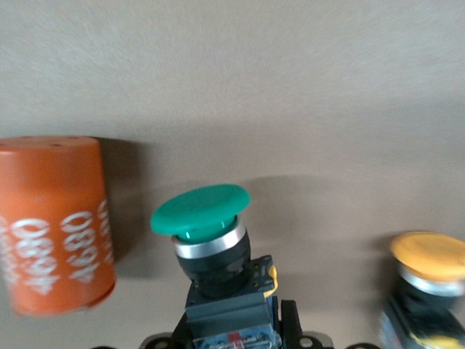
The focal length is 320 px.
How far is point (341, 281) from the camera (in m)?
0.182
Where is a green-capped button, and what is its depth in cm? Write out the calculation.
Location: (201, 215)
Endpoints: (154, 231), (250, 199)
Apparent size = sqrt((250 - 154)^2 + (231 - 199)^2) = 101 px
Actual size: about 4.0 cm
Depth = focal length * actual size / apparent size = 320 * 4.0 / 101 = 12.7 cm
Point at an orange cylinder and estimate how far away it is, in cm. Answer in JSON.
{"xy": [57, 256], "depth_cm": 13.8}
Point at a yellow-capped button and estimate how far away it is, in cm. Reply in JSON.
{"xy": [434, 256], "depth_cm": 14.9}
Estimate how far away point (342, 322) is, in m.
0.191
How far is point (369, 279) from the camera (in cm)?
18.1
